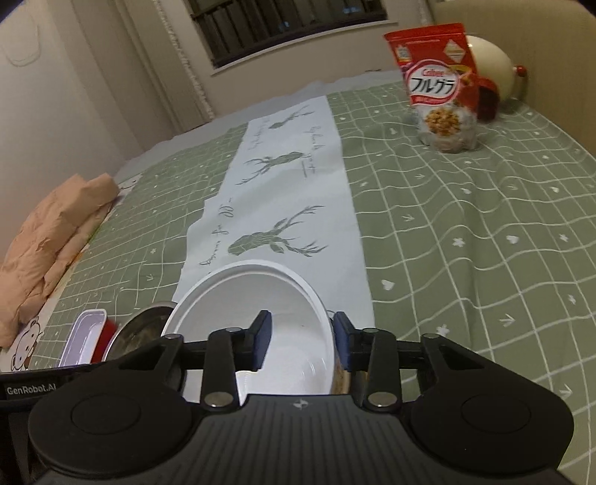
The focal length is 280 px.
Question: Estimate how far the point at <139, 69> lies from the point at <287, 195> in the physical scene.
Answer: 219.8cm.

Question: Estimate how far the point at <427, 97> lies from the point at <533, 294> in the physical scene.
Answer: 41.0cm.

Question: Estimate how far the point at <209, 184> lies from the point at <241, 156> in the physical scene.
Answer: 13.3cm.

